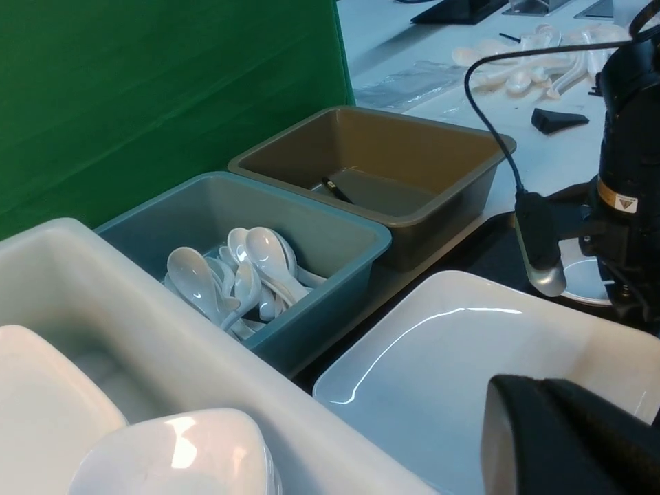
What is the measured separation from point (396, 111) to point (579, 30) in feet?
1.407

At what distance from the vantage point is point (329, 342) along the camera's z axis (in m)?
0.618

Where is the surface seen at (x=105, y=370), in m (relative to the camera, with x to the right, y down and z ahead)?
(-0.227, 0.124, 0.618)

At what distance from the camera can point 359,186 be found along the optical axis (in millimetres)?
909

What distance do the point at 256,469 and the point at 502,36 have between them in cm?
130.2

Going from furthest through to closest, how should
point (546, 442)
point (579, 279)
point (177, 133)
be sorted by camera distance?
1. point (177, 133)
2. point (579, 279)
3. point (546, 442)

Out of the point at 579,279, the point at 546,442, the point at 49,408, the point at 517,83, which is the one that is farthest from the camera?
the point at 517,83

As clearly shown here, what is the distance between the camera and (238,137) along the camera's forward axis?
0.854 metres

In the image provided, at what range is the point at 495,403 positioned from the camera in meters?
0.110

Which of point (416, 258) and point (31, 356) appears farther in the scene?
point (416, 258)

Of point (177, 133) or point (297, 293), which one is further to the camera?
point (177, 133)

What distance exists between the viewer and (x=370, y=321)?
2.091 ft

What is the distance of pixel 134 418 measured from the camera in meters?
0.554

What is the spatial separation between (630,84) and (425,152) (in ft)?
1.424

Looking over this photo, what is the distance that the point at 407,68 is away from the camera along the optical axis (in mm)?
1320

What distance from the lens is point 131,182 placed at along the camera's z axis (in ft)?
2.442

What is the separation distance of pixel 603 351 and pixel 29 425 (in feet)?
1.617

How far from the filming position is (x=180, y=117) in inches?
30.31

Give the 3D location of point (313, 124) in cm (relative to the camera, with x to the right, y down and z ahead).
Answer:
(-2.5, -18.1, 91.4)

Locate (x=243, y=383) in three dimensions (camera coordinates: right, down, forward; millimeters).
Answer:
(-56, 88, 400)

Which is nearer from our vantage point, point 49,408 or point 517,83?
point 49,408

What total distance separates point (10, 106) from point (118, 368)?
0.928ft

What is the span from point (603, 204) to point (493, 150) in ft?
0.960
